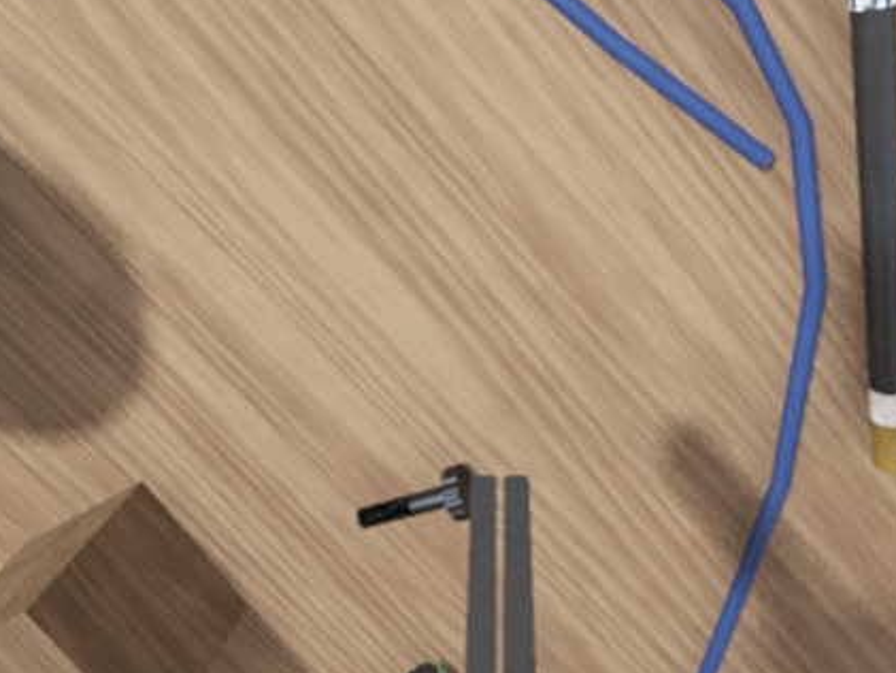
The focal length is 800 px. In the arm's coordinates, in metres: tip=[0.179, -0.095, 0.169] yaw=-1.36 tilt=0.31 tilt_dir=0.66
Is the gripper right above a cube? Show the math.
Cube: at (79, 646)
Spot straight below the gripper: (546, 288)
Gap right in the image ≈ -0.107 m
Gap up in the image ≈ -0.081 m
Image right, in the arm's axes = (cos(yaw), sin(yaw)) = (cos(-1.36), sin(-1.36)) = (0.209, -0.978)
Image up, in the arm's axes = (-sin(yaw), cos(yaw)) = (0.978, 0.209)
Move = gap right × image right + gap up × image up = -0.107 × (0.209, -0.978) + (-0.081) × (0.978, 0.209) = (-0.102, 0.088) m
Target = tip + move = (0.179, -0.095) + (-0.102, 0.088) = (0.077, -0.007) m
Distance to move = √((-0.102)² + 0.088²) = 0.135 m
Lined up (within 0.02 m)? 0.135 ≥ 0.02, so no
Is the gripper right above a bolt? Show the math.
Bolt: at (424, 501)
Spot straight below the gripper: (546, 288)
Gap right in the image ≈ -0.030 m
Gap up in the image ≈ -0.058 m
Image right, in the arm's axes = (cos(yaw), sin(yaw)) = (cos(-1.36), sin(-1.36)) = (0.209, -0.978)
Image up, in the arm's axes = (-sin(yaw), cos(yaw)) = (0.978, 0.209)
Move = gap right × image right + gap up × image up = -0.030 × (0.209, -0.978) + (-0.058) × (0.978, 0.209) = (-0.063, 0.017) m
Target = tip + move = (0.179, -0.095) + (-0.063, 0.017) = (0.116, -0.078) m
Distance to move = √((-0.063)² + 0.017²) = 0.065 m
Lined up (within 0.02 m)? 0.065 ≥ 0.02, so no
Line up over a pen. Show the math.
Pen: at (880, 154)
Spot straight below the gripper: (546, 288)
Gap right in the image ≈ 0.068 m
Gap up in the image ≈ 0.037 m
Image right, in the arm's axes = (cos(yaw), sin(yaw)) = (cos(-1.36), sin(-1.36)) = (0.209, -0.978)
Image up, in the arm's axes = (-sin(yaw), cos(yaw)) = (0.978, 0.209)
Move = gap right × image right + gap up × image up = 0.068 × (0.209, -0.978) + 0.037 × (0.978, 0.209) = (0.050, -0.059) m
Target = tip + move = (0.179, -0.095) + (0.050, -0.059) = (0.229, -0.154) m
Distance to move = √(0.050² + (-0.059)²) = 0.077 m
Already lined up (within 0.02 m)? 0.077 ≥ 0.02, so no
